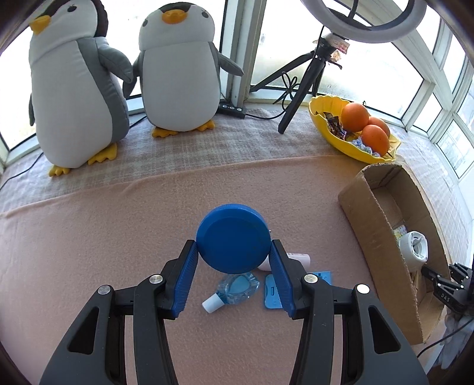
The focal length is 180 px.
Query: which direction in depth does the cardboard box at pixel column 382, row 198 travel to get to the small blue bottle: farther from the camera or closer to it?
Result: Closer.
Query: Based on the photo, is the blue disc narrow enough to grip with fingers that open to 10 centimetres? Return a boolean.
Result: True
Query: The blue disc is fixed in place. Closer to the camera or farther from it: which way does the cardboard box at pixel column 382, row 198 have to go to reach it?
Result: Closer.
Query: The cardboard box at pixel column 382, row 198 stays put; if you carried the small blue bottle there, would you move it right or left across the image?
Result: Right.
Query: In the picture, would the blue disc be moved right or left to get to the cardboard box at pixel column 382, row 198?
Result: Right.
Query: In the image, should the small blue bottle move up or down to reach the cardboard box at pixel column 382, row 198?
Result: Up.
